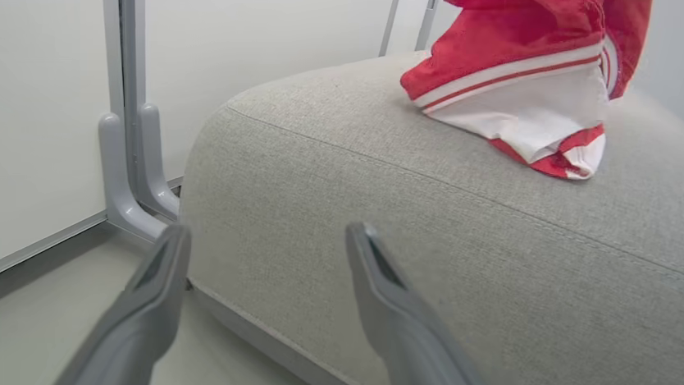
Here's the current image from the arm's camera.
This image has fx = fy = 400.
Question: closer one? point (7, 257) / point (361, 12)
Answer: Point (7, 257)

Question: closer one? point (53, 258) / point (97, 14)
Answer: Point (97, 14)

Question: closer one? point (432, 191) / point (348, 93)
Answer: Point (432, 191)

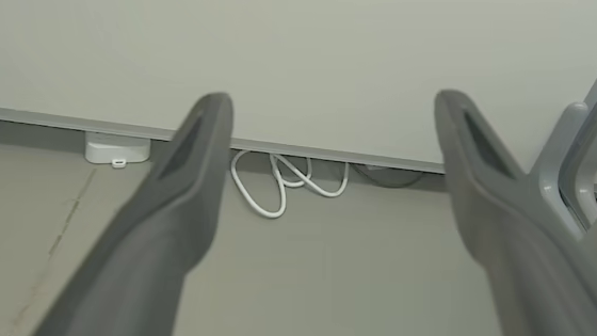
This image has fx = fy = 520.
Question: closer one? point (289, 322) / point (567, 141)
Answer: Point (289, 322)

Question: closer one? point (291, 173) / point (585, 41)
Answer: Point (585, 41)

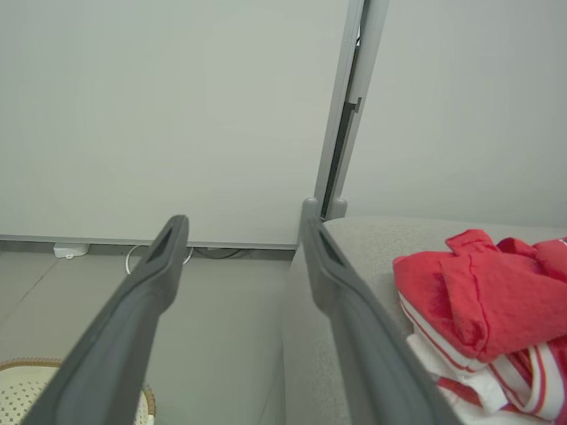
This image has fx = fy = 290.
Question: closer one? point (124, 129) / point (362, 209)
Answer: Point (124, 129)

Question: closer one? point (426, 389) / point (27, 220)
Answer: Point (426, 389)

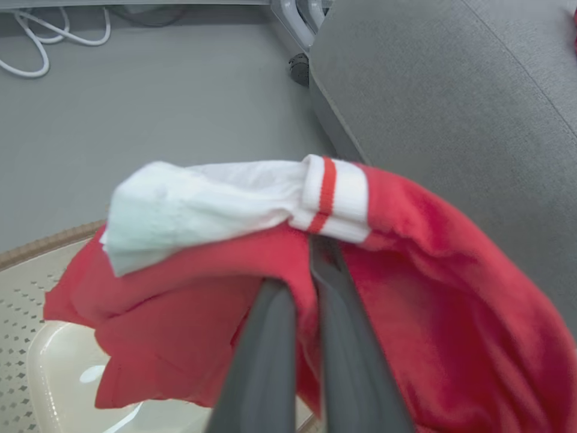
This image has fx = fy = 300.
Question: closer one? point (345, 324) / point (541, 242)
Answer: Point (345, 324)

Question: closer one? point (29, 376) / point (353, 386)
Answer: Point (353, 386)

